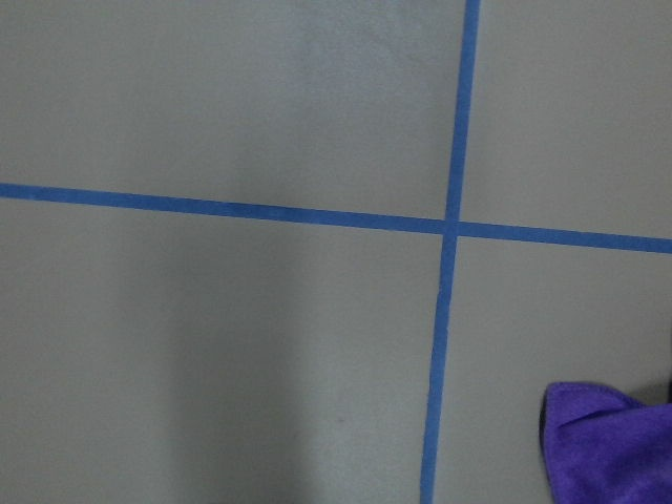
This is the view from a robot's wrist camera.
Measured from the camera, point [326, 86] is 33.3 cm away.
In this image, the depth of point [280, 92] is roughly 33.2 cm.
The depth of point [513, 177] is 33.4 cm.
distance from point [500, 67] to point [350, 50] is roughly 10.4 cm
